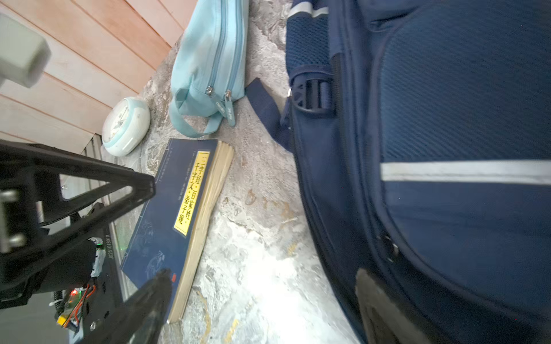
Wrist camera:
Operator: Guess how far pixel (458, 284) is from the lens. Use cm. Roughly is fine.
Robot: about 8 centimeters
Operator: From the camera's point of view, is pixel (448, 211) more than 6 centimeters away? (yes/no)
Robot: yes
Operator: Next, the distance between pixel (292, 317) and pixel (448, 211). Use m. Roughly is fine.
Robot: about 0.13 meters
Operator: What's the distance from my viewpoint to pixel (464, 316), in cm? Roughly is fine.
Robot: about 9 centimeters
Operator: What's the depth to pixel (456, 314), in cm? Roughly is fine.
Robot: about 9 centimeters
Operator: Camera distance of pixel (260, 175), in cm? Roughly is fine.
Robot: about 21 centimeters
